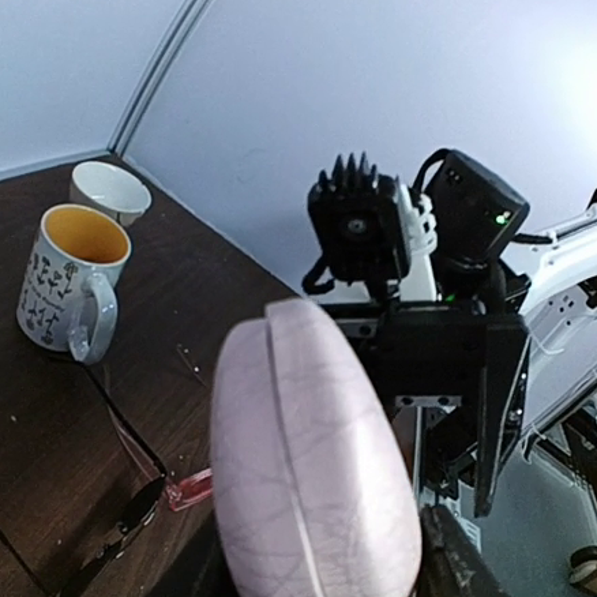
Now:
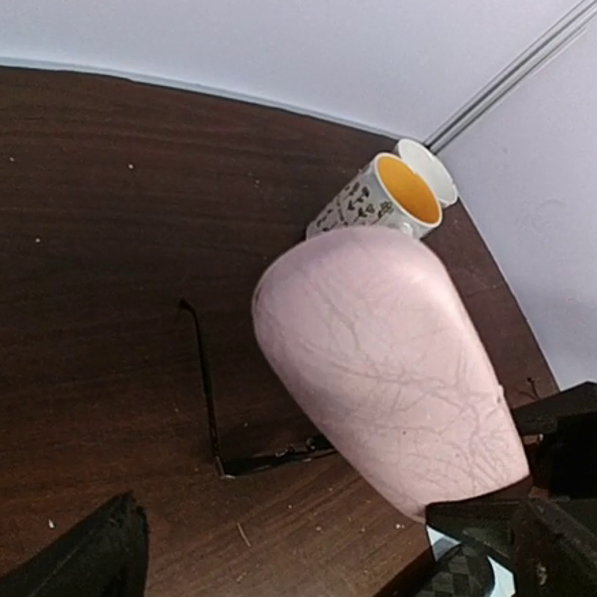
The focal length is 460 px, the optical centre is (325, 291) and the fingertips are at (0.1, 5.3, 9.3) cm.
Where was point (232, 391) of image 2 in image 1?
[29, 519]
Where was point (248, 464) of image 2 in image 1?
[81, 578]
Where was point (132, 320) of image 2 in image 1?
out of view
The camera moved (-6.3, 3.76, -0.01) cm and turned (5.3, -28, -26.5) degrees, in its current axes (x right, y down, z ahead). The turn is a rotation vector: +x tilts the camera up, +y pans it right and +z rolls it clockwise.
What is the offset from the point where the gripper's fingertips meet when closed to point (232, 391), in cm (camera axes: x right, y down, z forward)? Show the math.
Same point in image 1: (29, 519)
Lens distortion: too large to triangulate
Depth by eye ≈ 34.1 cm
Right of the camera ≈ -7.1 cm
Down from the camera ≈ 7.7 cm
From the fingertips = (right, down, depth) - fingertips = (-7.1, 7.7, 34.1) - (0.1, 5.3, 9.3) = (-7.2, 2.4, 24.8) cm
Would closing now pinch that exact spot? no
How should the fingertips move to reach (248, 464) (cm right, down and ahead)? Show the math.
Same point in image 1: (81, 578)
Lens distortion: too large to triangulate
Depth by eye ≈ 31.1 cm
Right of the camera ≈ -5.5 cm
Down from the camera ≈ 12.4 cm
From the fingertips = (right, down, depth) - fingertips = (-5.5, 12.4, 31.1) - (0.1, 5.3, 9.3) = (-5.6, 7.1, 21.8) cm
Would closing now pinch that exact spot? no
